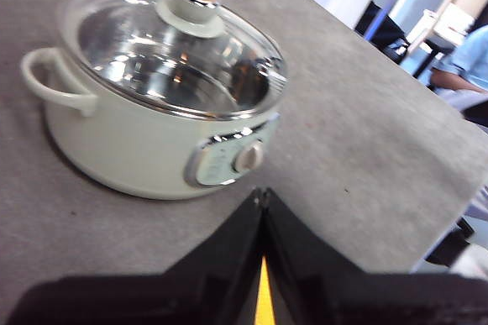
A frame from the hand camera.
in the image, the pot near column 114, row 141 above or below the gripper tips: above
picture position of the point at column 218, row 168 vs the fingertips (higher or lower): higher
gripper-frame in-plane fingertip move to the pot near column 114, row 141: 13.2 centimeters left, 6.2 centimeters down
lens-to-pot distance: 33.8 centimeters
